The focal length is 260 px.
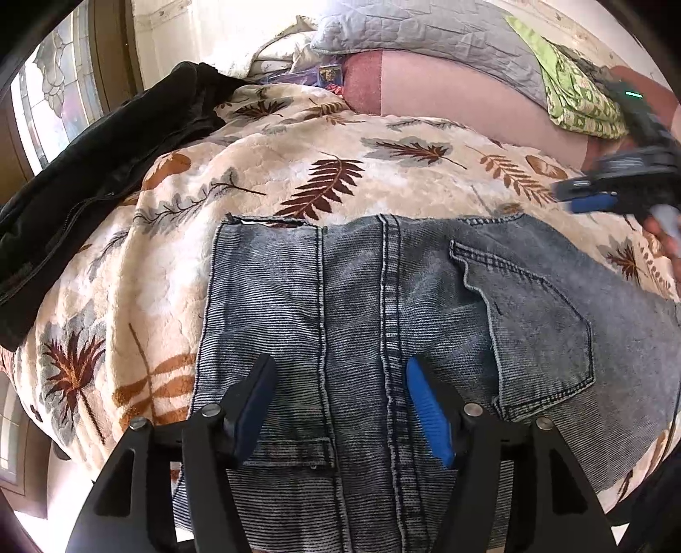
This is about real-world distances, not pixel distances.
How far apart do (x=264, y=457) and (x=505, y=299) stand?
151 mm

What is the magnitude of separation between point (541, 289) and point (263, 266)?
196 mm

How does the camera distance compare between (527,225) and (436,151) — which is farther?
(436,151)

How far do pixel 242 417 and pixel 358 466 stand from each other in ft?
0.158

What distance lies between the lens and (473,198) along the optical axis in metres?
0.251

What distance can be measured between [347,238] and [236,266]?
0.214ft

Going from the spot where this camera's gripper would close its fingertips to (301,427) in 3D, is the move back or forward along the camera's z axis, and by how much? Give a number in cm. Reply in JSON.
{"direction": "back", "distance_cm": 3.7}

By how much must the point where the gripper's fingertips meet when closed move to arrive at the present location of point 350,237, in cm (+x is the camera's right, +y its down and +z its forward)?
(0.7, -6.6, 1.5)

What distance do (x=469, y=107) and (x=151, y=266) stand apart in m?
0.666

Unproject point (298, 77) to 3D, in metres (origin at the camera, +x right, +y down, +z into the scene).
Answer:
(-0.097, -0.511, 0.461)

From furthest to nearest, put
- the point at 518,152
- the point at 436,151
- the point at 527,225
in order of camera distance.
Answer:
the point at 518,152 → the point at 436,151 → the point at 527,225

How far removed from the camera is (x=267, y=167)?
0.256 metres

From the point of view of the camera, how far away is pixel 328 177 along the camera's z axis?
0.263 meters

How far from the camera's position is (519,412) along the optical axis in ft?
0.300

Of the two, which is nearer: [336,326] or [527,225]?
[336,326]

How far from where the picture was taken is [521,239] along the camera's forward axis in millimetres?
184

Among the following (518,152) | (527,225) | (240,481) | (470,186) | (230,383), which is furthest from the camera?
(518,152)

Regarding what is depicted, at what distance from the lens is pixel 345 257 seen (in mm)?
141

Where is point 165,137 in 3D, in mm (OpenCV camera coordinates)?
(-284, -254, 302)

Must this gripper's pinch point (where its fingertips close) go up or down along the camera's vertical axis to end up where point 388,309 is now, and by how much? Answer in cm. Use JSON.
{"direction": "up", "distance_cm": 2.6}

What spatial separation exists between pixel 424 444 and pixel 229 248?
145mm

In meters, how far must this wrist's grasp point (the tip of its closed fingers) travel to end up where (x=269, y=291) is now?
0.050

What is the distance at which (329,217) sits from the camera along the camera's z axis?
0.219 metres

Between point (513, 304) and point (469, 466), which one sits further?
point (513, 304)

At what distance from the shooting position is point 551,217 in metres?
0.246

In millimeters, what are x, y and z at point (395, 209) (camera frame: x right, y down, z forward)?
(52, -77, 229)

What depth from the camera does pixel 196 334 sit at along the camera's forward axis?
0.136 m
